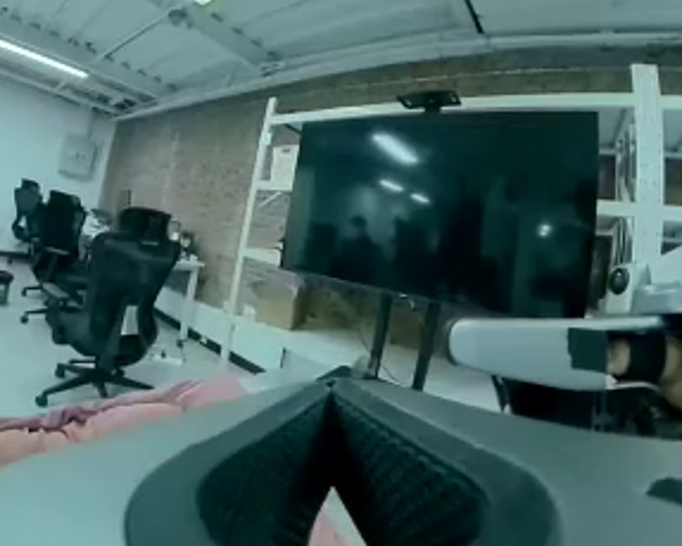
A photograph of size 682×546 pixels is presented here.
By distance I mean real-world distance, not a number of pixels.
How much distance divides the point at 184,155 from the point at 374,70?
7.709 ft

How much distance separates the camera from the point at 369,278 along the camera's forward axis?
1382mm

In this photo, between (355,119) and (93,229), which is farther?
(93,229)

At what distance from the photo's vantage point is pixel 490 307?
3.771ft

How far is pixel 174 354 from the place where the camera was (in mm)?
2687

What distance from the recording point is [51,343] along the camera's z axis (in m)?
2.18

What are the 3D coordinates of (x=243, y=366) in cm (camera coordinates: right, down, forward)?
(-75.9, 75.3, 276.1)

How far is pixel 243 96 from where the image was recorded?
3.18 meters

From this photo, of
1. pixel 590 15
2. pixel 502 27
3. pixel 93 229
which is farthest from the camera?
pixel 93 229

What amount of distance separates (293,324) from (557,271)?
4.641ft

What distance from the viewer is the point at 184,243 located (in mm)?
3175

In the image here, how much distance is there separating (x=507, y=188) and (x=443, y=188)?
0.23 m

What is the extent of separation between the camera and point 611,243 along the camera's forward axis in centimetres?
159.8

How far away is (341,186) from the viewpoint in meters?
1.46

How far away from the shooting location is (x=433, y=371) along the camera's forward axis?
177.9 cm

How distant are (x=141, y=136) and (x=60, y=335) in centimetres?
363.1

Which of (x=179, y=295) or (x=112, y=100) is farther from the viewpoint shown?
(x=112, y=100)

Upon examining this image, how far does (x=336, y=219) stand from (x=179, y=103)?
133.49 inches

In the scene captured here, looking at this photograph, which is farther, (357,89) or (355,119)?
(357,89)

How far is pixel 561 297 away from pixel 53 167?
5.68m

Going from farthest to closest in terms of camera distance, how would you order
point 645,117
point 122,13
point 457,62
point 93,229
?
point 93,229
point 122,13
point 457,62
point 645,117

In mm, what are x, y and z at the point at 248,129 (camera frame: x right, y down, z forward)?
(-871, -1336, 3085)

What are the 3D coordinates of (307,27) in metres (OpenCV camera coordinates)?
(-0.256, -1.951, 2.417)
